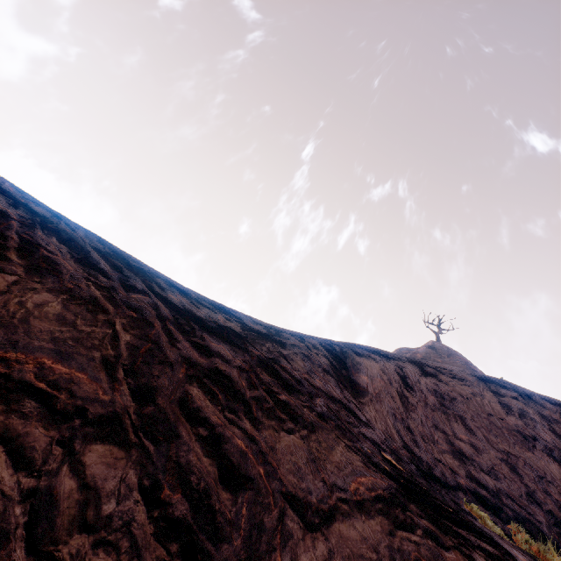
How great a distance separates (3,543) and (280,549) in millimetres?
1557

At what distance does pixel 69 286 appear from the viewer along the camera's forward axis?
2.56m

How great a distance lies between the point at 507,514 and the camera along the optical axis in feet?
20.2

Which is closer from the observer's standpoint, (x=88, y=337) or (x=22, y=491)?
(x=22, y=491)

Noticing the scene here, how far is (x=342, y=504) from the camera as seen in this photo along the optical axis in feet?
8.27

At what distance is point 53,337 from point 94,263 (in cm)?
144

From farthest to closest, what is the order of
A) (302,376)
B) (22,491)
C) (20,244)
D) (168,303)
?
(302,376) → (168,303) → (20,244) → (22,491)

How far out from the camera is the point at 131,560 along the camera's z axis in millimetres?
1350

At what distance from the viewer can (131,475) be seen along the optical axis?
5.45 ft

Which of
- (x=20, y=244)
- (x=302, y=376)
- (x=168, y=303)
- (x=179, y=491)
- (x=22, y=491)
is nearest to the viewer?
(x=22, y=491)

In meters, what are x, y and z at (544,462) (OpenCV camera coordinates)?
(7.80, 5.37, 8.28)

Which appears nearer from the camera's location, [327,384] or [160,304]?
[160,304]

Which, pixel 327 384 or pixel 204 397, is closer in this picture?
pixel 204 397

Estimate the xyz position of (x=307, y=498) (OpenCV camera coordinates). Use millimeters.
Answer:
(227, 1849, 2381)

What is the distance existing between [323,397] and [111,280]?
3.62m

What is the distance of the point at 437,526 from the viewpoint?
9.13 feet

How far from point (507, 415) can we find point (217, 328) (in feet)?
35.5

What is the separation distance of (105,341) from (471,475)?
8665 millimetres

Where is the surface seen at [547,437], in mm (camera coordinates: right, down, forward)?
(8832, 5206, 9281)

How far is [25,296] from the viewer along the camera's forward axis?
6.97 feet

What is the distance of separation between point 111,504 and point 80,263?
2.42 meters

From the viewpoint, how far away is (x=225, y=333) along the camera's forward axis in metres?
4.35

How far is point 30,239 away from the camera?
2.69 m
